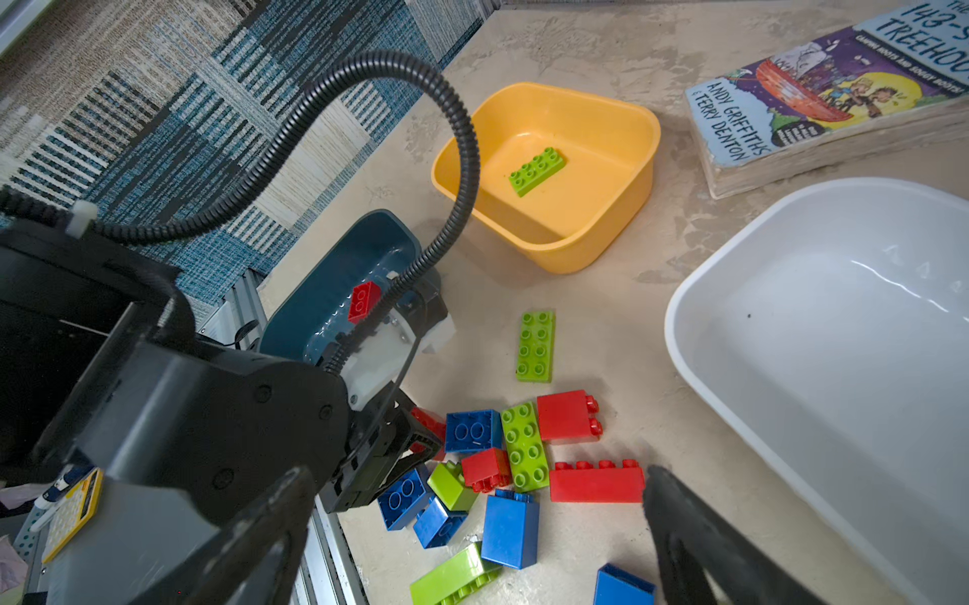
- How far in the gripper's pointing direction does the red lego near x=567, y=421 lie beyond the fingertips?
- approx. 13.8 centimeters
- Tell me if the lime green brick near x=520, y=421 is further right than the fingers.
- yes
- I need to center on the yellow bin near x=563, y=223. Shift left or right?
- right
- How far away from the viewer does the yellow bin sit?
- approx. 38.5 centimeters
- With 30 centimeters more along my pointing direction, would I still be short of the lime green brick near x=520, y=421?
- no
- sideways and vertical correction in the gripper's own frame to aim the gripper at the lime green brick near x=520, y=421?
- 3.4 centimeters right and 13.4 centimeters down
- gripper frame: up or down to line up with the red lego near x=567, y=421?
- down
